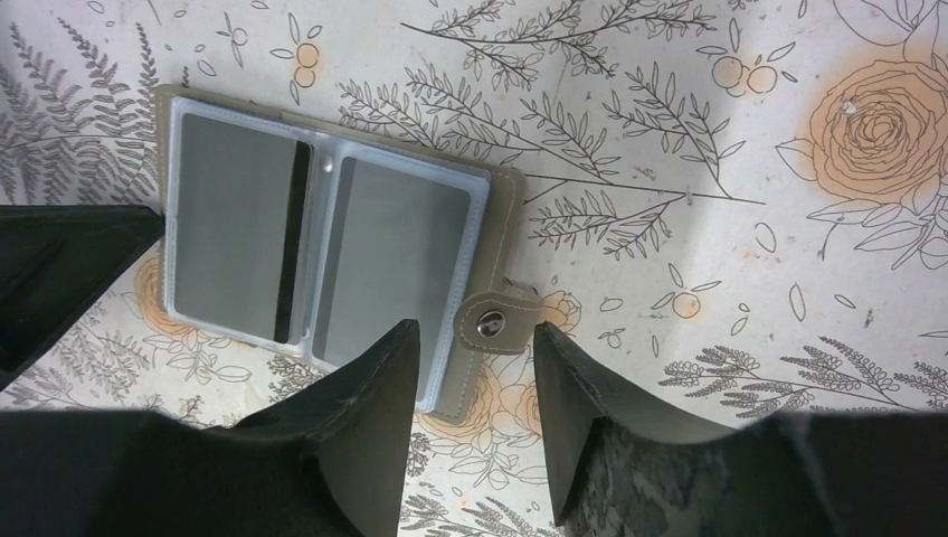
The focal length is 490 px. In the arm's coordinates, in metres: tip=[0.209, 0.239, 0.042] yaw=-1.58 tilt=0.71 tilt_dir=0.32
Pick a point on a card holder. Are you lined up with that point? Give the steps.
Card holder: at (340, 228)
Spot straight below the gripper: (500, 305)
Error right in the image ≈ -0.061 m
Error up in the image ≈ 0.027 m
Image right, in the arm's axes = (cos(yaw), sin(yaw)) = (cos(-1.58), sin(-1.58)) = (-0.009, -1.000)
Image up, in the arm's axes = (-sin(yaw), cos(yaw)) = (1.000, -0.009)
Move = error right * image right + error up * image up = -0.061 * (-0.009, -1.000) + 0.027 * (1.000, -0.009) = (0.028, 0.061) m
New position = tip + move = (0.209, 0.239) + (0.028, 0.061) = (0.237, 0.300) m
Length of the move = sqrt(0.028^2 + 0.061^2) = 0.067 m
Lined up (within 0.02 m)? 0.067 >= 0.02, so no
